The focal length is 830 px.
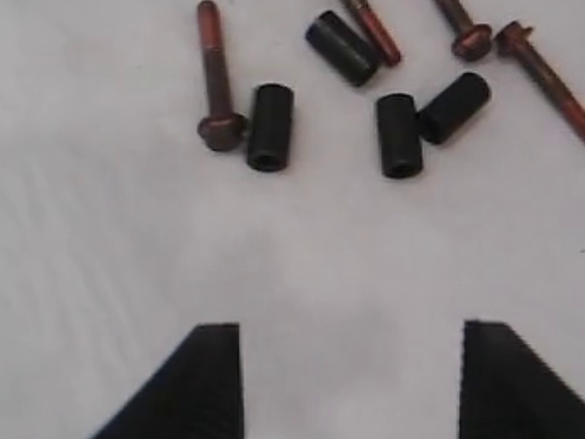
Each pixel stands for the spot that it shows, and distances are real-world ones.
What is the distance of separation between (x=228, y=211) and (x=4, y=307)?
0.281 feet

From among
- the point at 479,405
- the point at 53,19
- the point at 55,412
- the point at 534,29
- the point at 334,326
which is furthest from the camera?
the point at 534,29

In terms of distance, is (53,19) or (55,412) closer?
(55,412)

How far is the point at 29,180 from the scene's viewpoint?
1.038 ft

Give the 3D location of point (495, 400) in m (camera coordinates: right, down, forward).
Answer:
(0.023, 0.021, 0.097)

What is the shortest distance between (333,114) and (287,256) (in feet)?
0.229

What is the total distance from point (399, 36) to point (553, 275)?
5.04 inches

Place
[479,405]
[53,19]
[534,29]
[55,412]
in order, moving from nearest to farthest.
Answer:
[479,405] → [55,412] → [53,19] → [534,29]

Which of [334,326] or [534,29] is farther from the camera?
[534,29]

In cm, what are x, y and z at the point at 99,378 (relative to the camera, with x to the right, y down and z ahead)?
(-6.4, 5.3, 29.1)

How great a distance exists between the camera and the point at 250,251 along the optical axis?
320 mm

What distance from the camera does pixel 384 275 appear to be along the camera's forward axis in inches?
12.87

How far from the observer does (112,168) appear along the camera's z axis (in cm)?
32.4

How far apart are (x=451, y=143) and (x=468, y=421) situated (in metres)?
0.258

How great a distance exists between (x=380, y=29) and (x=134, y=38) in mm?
106

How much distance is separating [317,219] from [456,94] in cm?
8.3

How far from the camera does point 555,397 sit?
9.3 centimetres

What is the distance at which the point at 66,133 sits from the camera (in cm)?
32.7

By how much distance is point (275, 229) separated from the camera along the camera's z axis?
326 millimetres

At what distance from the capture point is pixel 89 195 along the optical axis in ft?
1.043

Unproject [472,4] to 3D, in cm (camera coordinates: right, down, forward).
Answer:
(8.7, -10.4, 39.5)

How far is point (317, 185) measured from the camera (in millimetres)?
338

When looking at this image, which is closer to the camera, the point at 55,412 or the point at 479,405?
the point at 479,405
